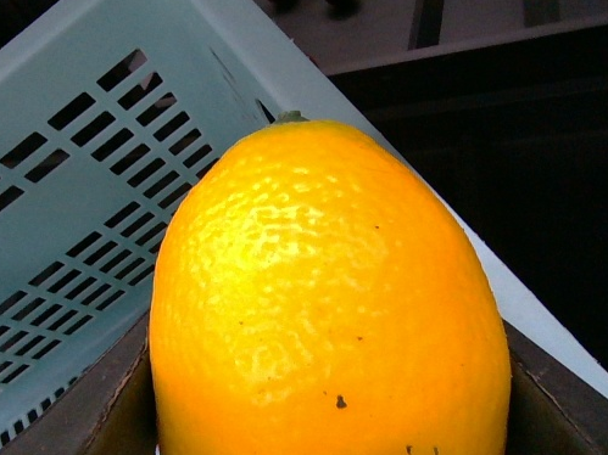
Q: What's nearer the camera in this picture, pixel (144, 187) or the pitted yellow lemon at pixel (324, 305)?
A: The pitted yellow lemon at pixel (324, 305)
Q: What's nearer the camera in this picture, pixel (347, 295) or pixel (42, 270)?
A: Pixel (347, 295)
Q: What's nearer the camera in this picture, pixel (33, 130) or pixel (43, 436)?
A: Pixel (43, 436)
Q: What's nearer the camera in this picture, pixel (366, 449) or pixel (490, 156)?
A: Pixel (366, 449)
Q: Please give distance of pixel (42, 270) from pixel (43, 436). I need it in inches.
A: 10.1 inches
